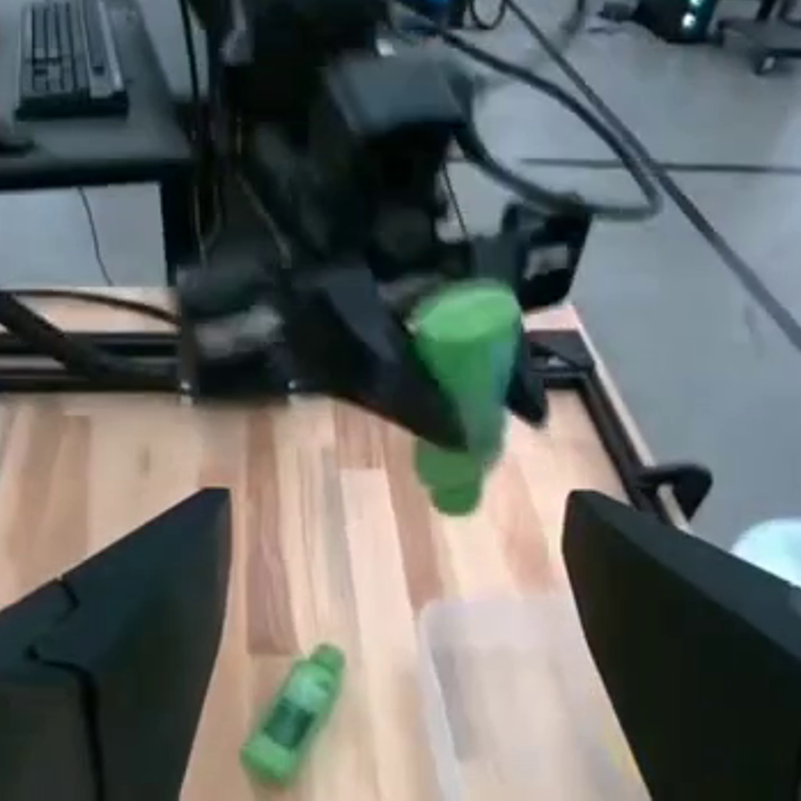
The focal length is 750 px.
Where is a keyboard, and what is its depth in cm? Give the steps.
Location: (70, 79)
Edge pixels: (21, 51), (115, 47)
Span in pixels = sqrt((115 - 21)**2 + (51 - 47)**2) = 94 px
True span ~ 14.3 cm
Depth = focal length * true span / span in pixels = 750 * 14.3 / 94 = 114.1 cm
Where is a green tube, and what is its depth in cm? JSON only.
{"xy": [469, 317], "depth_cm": 25.9}
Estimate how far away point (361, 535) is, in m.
0.65
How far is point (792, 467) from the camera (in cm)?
200.4
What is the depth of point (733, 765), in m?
0.07
